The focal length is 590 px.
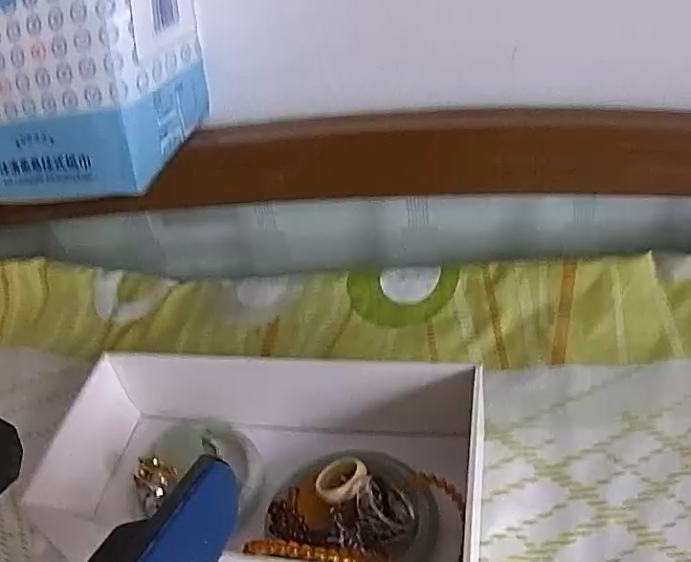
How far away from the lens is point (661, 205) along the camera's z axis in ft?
1.00

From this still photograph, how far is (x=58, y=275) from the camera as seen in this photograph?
40.0 cm

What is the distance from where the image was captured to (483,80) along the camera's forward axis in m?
0.30

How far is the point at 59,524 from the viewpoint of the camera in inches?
8.05

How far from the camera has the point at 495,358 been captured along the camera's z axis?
29.5cm

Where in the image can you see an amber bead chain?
[291,549]

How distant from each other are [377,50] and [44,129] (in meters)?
0.19

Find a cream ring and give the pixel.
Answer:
(343, 476)

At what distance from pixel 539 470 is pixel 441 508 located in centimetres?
4.9

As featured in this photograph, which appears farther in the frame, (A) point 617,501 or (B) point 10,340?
(B) point 10,340

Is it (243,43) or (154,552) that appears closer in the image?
(154,552)

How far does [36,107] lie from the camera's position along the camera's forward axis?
0.918 ft

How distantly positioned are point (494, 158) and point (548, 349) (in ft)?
0.34

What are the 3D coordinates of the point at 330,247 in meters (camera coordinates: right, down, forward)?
(-0.010, -0.021, 0.370)

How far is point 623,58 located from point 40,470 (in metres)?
0.35

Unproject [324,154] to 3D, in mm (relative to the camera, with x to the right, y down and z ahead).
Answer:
(-12, -67, 311)

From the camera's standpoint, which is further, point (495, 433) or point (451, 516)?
point (495, 433)

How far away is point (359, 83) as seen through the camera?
0.32 metres

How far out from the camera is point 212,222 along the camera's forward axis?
0.38 metres
